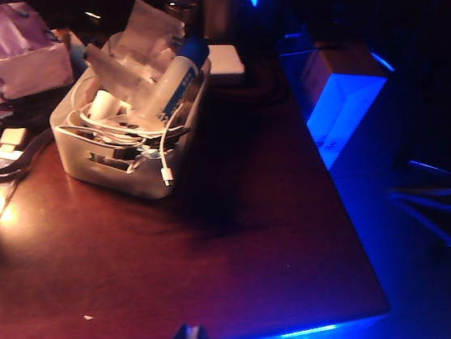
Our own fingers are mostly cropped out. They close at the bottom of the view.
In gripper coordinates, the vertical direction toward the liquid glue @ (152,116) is down.
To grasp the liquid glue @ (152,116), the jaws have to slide left.
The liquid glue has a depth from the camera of 48 centimeters.
